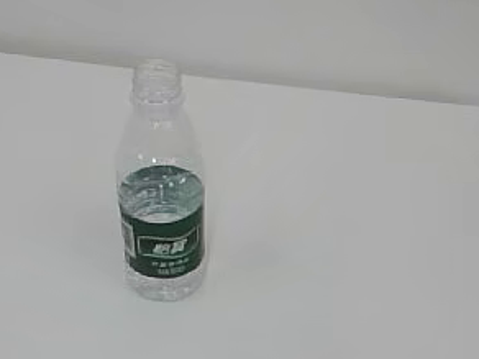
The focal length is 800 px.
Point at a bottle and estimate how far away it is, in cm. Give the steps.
Position in the image: (159, 163)
Edges: (119, 183), (201, 178)
Apparent size = √((201 - 119)² + (183 - 178)²) = 82 px
Real size ≈ 5.3 cm
Distance = focal length · real size / apparent size = 800 · 5.3 / 82 = 51.7 cm
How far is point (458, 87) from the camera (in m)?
0.775
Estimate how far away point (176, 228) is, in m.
0.531
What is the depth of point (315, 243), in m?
0.637
